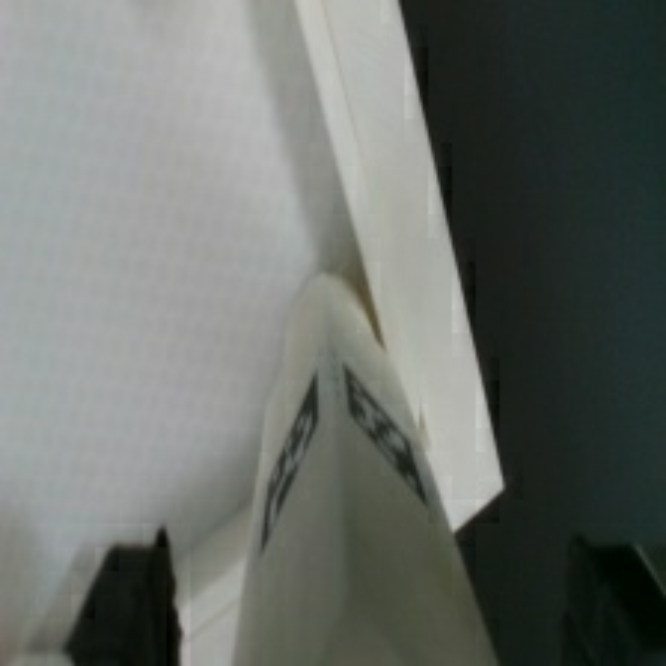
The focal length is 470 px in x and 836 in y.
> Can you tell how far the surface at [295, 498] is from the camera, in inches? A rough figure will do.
3
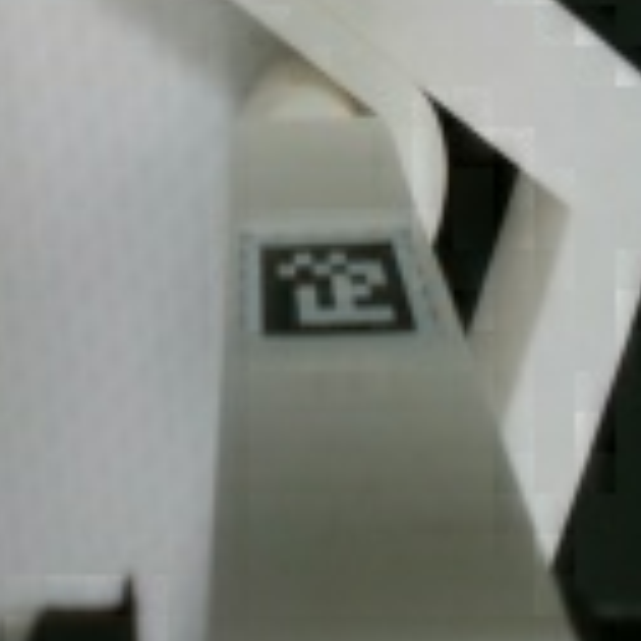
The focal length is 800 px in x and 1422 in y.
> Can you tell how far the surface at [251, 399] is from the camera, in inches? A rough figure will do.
4
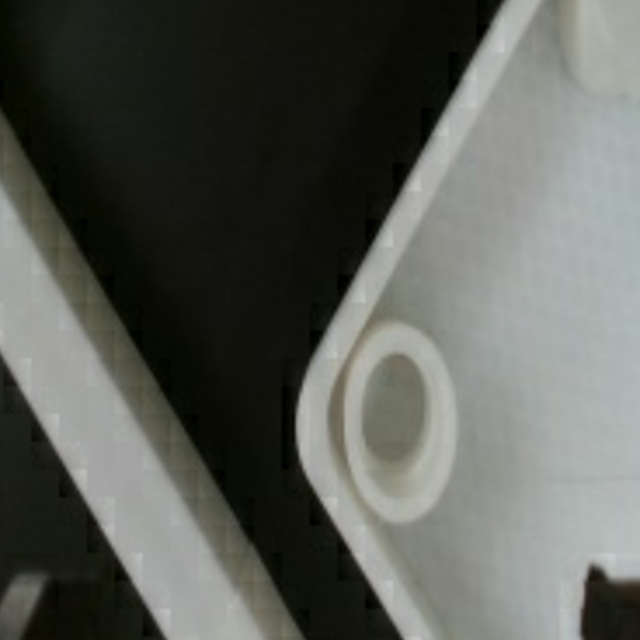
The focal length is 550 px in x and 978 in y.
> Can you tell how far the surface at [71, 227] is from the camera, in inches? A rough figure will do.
8
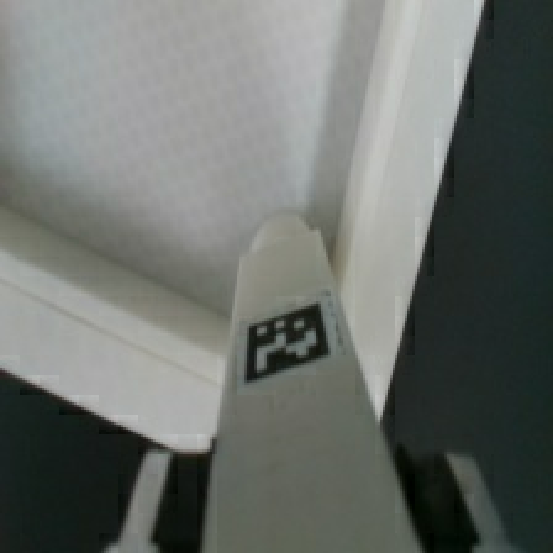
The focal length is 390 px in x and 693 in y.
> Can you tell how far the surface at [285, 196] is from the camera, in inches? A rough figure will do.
7
